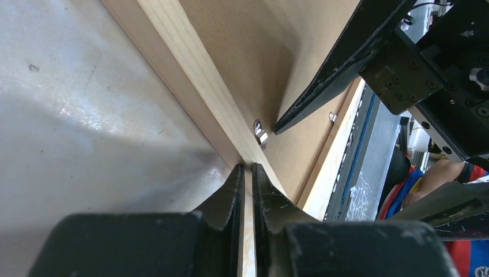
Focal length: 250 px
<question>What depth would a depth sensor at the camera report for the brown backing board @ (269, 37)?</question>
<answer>Estimated at 15.4 centimeters.</answer>
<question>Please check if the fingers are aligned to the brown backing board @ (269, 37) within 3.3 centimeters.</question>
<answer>no</answer>
